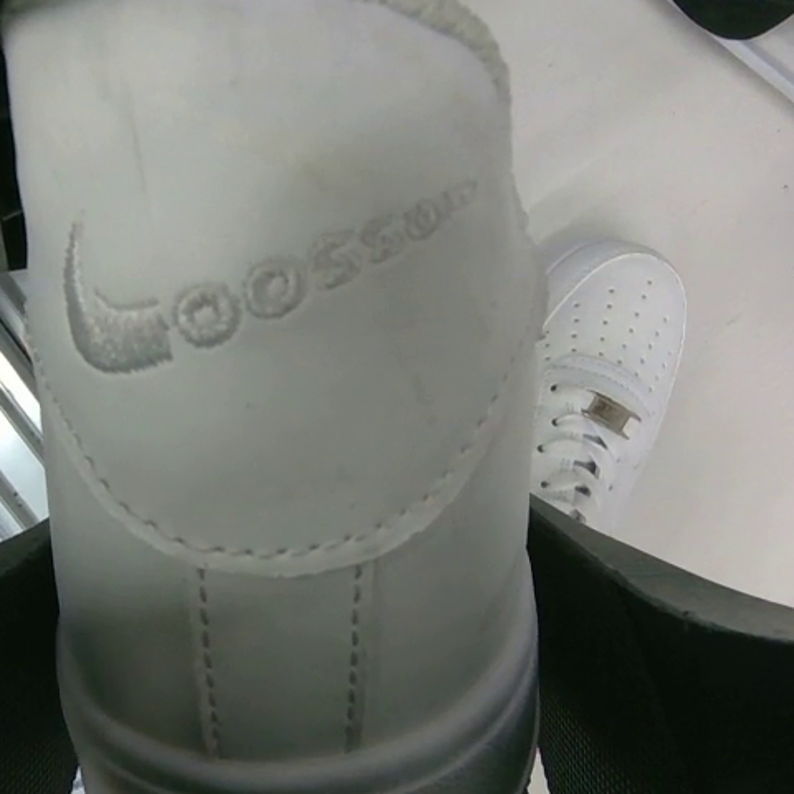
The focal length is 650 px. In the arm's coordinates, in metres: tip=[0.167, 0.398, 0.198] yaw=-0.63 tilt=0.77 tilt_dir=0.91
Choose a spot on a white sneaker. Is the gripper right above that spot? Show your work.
White sneaker: pixel (609, 348)
Spot straight below the gripper: (306, 488)
Error right in the image ≈ 0.135 m
Error up in the image ≈ 0.029 m
Image right, in the arm's axes = (cos(yaw), sin(yaw)) = (cos(-0.63), sin(-0.63)) = (0.808, -0.589)
Image up, in the arm's axes = (-sin(yaw), cos(yaw)) = (0.589, 0.808)
Move = error right · image right + error up · image up = 0.135 · (0.808, -0.589) + 0.029 · (0.589, 0.808) = (0.126, -0.056) m
Target = tip + move = (0.167, 0.398) + (0.126, -0.056) = (0.293, 0.342) m
Distance to move = √(0.126² + (-0.056)²) = 0.138 m
Lined up (within 0.02 m)? 0.138 ≥ 0.02, so no
